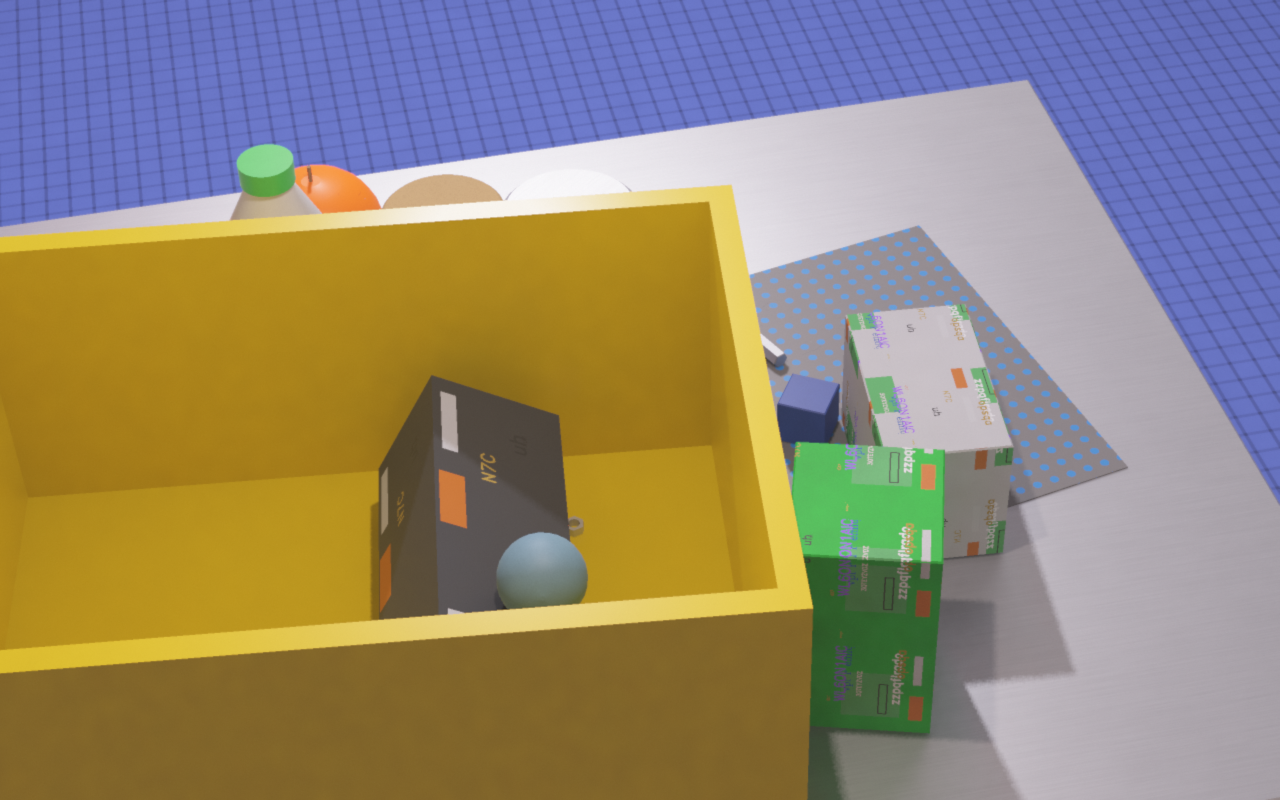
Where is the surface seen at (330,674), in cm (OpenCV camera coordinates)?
(-12.9, 11.5, 101.3)

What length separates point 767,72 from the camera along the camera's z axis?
2872 millimetres

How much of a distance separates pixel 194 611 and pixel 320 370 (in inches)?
5.57

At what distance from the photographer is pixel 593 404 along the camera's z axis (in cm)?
130.9

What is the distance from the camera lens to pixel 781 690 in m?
1.044

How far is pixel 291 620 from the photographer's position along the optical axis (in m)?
1.245

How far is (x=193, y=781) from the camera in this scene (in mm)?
1050

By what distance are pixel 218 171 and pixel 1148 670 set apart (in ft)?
5.748

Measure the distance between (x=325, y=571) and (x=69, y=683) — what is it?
0.278 m

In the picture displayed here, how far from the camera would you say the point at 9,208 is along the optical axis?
2.708 metres

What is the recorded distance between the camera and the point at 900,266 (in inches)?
57.31

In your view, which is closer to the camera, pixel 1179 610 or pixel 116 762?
pixel 116 762

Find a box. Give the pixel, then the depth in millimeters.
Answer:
[933,406], 1245 millimeters

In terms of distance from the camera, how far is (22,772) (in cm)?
103.7

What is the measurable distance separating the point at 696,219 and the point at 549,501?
162mm

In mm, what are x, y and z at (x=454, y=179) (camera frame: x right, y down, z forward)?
(-100, -119, 1311)

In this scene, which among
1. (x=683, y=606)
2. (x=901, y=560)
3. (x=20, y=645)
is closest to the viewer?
(x=683, y=606)

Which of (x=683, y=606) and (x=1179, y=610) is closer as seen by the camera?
(x=683, y=606)

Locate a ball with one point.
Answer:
(541, 573)
